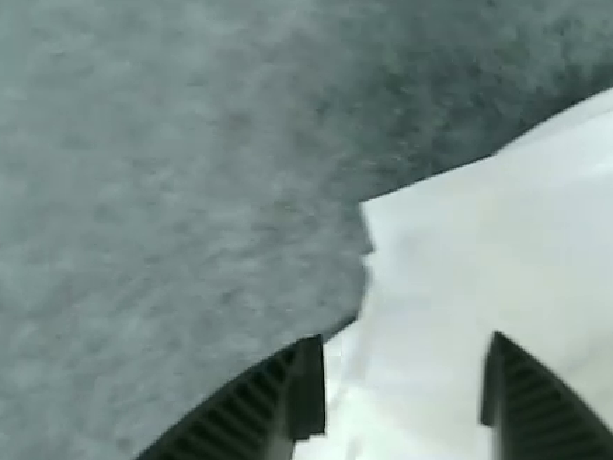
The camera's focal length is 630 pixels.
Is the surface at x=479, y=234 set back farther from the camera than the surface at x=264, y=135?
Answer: no
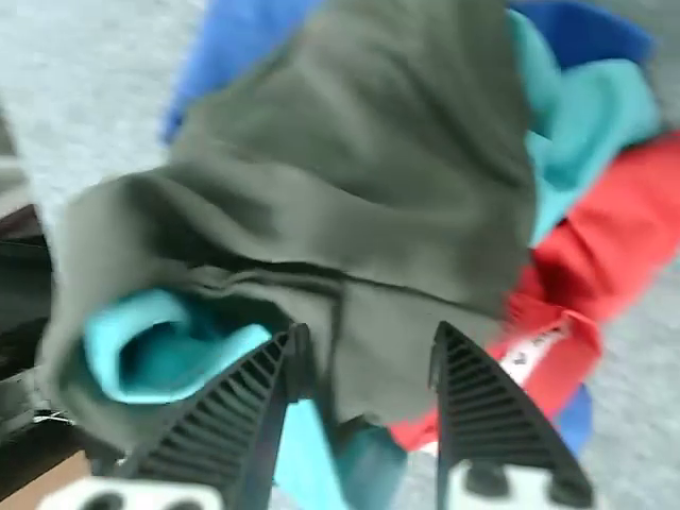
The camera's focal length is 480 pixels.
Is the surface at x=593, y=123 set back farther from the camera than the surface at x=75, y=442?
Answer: no
